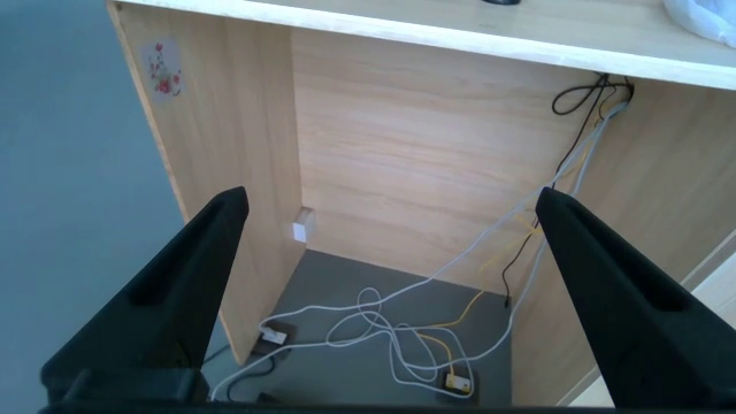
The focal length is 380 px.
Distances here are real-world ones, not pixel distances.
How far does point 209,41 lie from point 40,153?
1.582m

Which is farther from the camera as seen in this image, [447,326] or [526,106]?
[447,326]

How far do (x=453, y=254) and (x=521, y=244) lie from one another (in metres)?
0.220

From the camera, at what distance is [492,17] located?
0.387 m

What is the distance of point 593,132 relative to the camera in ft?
2.964

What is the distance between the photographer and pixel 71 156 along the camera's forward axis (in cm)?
164.8

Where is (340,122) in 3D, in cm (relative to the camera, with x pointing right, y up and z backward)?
(-7.1, 25.5, -105.9)

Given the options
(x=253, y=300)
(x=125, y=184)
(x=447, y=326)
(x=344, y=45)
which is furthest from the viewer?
(x=125, y=184)

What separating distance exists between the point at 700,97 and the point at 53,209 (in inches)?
78.11

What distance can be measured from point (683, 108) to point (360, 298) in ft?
3.272

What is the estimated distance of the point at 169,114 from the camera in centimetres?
54.5

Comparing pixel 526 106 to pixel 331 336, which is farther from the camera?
pixel 331 336

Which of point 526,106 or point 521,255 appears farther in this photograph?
point 521,255

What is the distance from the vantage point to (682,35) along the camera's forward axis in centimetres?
40.2

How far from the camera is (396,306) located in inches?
51.40

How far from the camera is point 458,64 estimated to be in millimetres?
898

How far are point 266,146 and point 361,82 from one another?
293 mm

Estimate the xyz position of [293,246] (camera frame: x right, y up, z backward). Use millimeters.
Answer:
(-249, -111, -1314)

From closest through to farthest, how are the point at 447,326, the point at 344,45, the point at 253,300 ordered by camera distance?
the point at 344,45, the point at 253,300, the point at 447,326

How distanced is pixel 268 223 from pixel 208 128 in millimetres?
431

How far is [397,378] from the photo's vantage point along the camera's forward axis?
115.8 cm

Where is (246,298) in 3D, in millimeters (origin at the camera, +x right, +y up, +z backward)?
(-328, -230, -1047)

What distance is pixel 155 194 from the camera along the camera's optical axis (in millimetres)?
1578
